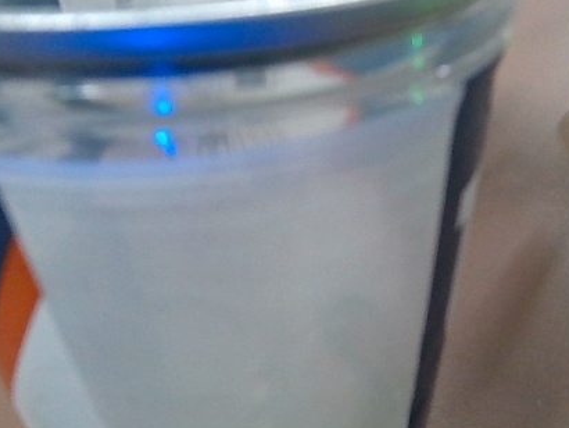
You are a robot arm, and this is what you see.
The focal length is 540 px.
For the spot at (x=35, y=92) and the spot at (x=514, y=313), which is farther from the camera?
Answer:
The spot at (x=514, y=313) is further.
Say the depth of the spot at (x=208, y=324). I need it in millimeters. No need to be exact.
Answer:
Depth: 76 mm.
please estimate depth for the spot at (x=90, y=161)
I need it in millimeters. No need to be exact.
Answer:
I'd say 69 mm.
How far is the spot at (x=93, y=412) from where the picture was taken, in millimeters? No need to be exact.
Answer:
I'd estimate 82 mm.
